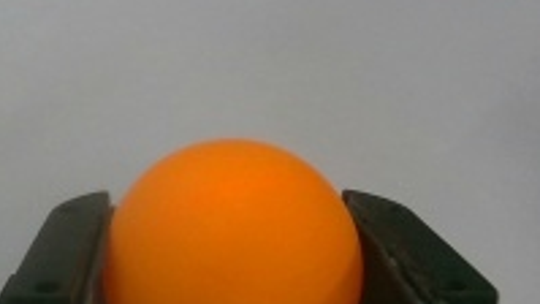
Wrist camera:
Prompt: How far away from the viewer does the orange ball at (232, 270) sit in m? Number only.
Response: 0.067

